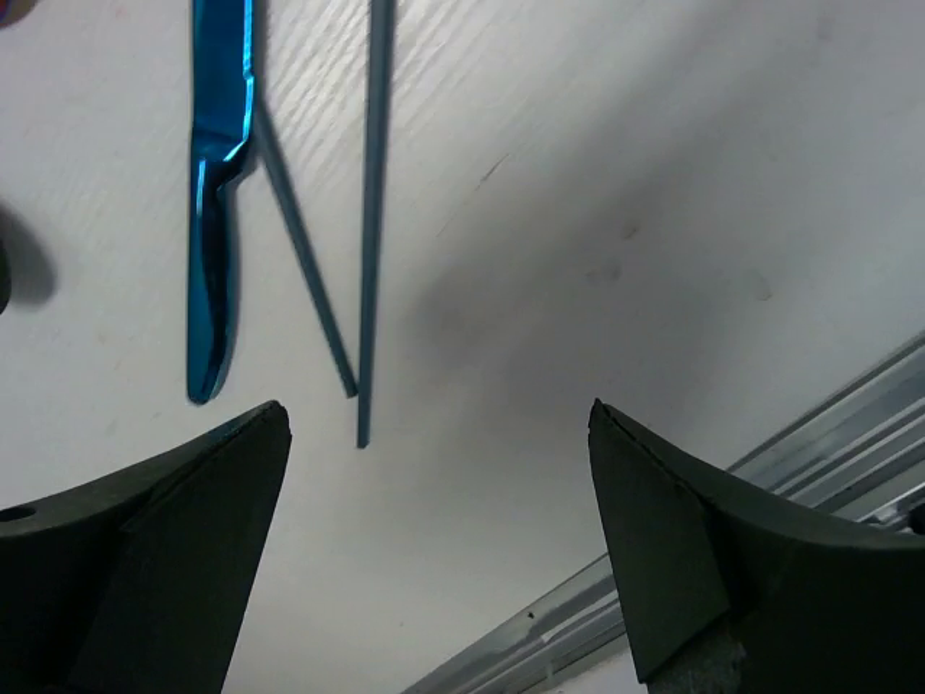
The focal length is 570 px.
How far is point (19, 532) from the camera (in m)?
0.064
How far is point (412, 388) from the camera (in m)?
0.232
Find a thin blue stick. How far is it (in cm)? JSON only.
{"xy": [265, 136], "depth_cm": 19.0}
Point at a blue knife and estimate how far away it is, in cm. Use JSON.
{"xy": [223, 22], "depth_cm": 17.3}
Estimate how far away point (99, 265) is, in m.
0.218
